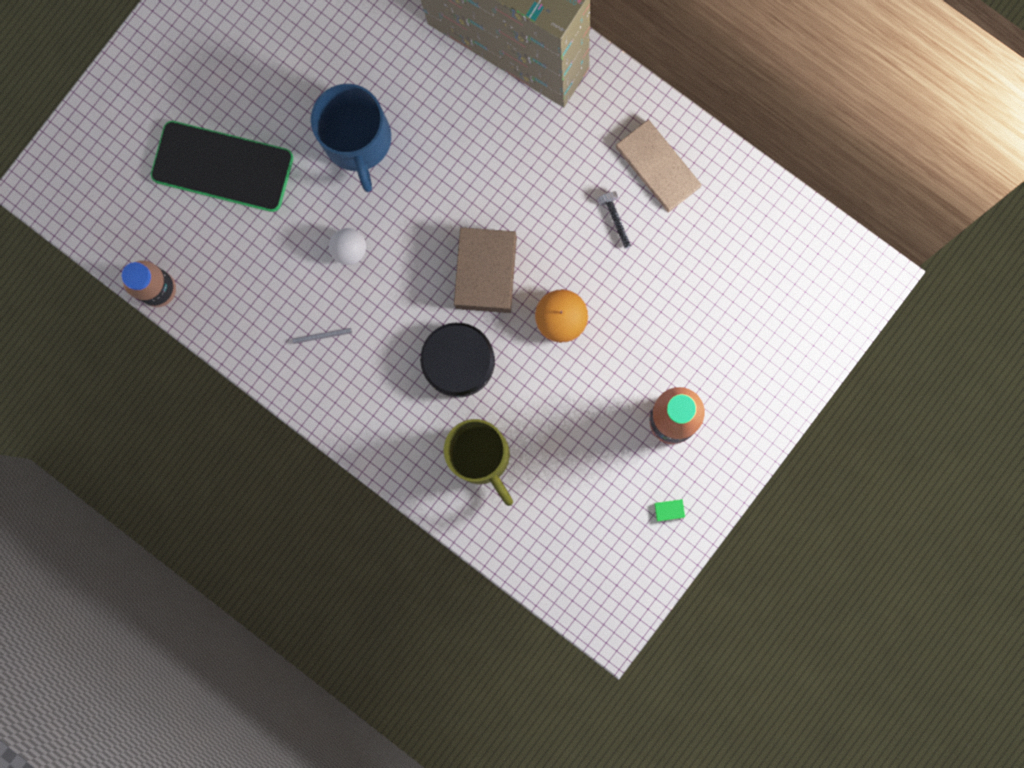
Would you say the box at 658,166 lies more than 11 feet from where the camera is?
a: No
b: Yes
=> a
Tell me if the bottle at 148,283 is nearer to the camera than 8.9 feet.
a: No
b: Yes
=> b
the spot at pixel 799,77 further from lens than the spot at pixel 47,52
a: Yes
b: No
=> b
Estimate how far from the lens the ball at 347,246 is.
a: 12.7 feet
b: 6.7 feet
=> b
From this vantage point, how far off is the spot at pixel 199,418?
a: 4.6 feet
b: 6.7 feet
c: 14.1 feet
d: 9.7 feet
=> d
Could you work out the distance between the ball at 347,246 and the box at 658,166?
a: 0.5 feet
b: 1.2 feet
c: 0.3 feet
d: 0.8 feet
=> b
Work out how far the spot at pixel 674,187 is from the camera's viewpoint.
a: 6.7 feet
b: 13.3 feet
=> a
